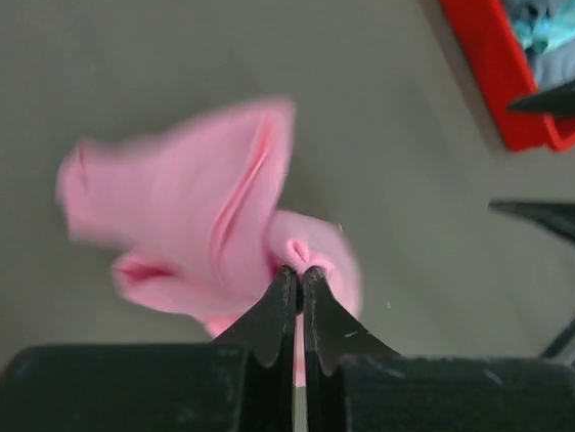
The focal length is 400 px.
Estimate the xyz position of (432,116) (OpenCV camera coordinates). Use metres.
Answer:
(0.189, -0.130, 0.517)

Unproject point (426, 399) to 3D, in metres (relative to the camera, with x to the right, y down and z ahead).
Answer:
(0.011, 0.014, 0.031)

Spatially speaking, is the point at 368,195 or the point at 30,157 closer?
the point at 30,157

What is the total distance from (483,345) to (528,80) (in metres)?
0.337

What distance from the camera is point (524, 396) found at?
0.100 ft

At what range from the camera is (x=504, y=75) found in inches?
19.99

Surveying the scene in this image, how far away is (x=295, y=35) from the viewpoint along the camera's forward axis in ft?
1.499

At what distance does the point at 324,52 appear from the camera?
0.469m

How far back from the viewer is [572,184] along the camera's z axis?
60.6 cm

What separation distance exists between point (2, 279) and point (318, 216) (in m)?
0.292

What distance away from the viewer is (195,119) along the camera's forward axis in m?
0.402

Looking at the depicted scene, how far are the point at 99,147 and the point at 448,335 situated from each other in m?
0.438

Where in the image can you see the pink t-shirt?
(206, 213)

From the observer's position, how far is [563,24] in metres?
0.547

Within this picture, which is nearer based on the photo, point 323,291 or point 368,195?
point 323,291

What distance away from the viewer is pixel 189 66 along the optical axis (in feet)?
1.336

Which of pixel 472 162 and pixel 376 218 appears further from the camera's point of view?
pixel 472 162

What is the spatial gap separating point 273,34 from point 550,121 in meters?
0.358
